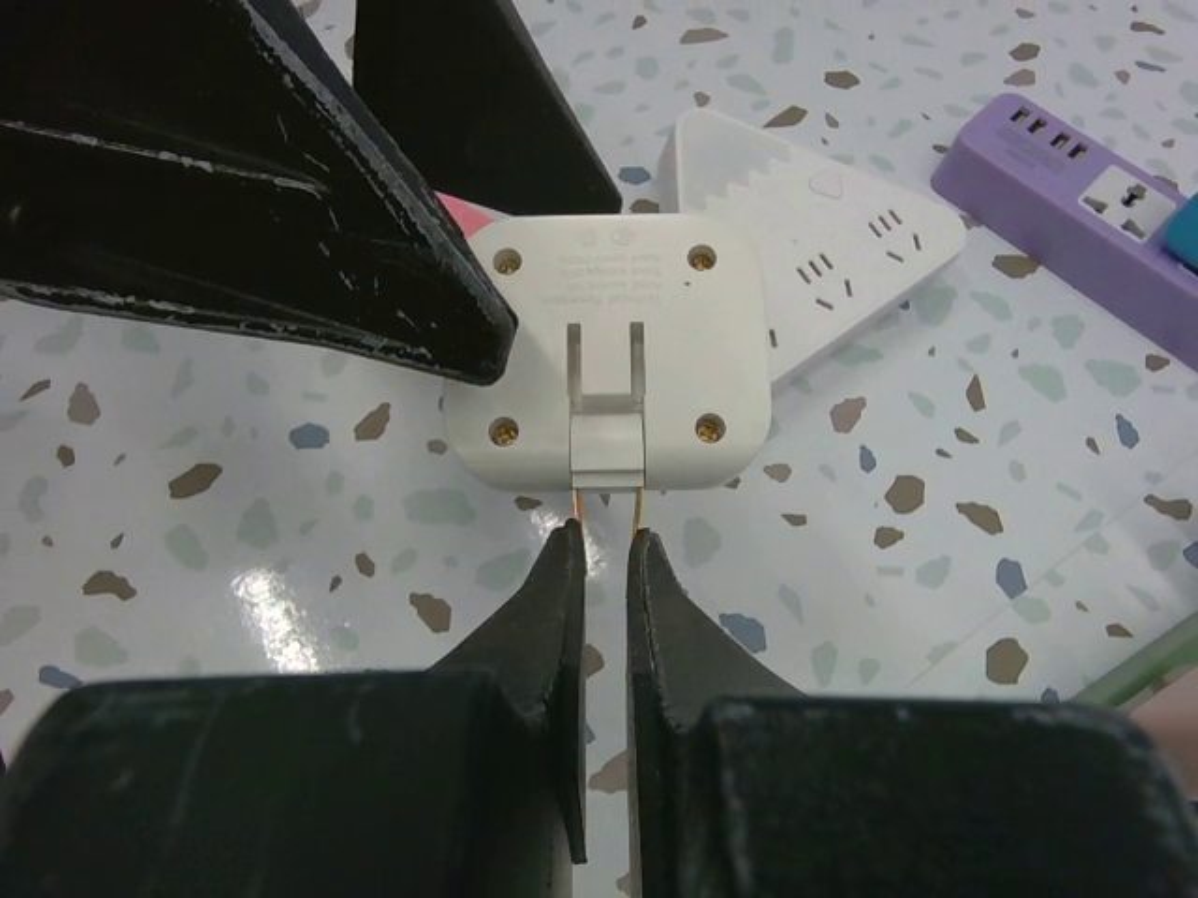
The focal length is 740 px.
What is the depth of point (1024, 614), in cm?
27.5
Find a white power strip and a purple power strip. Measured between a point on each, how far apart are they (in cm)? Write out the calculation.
White power strip: at (633, 384), depth ≈ 14.5 cm
Purple power strip: at (1088, 214), depth ≈ 32.0 cm
Difference in the image plane ≈ 22.5 cm
Depth difference = 32.0 - 14.5 = 17.5 cm
Total distance = √(difference in the image plane² + depth difference²) = √(22.5² + 17.5²) = 28.5 cm
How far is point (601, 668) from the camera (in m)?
0.262
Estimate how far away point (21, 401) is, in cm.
29.5
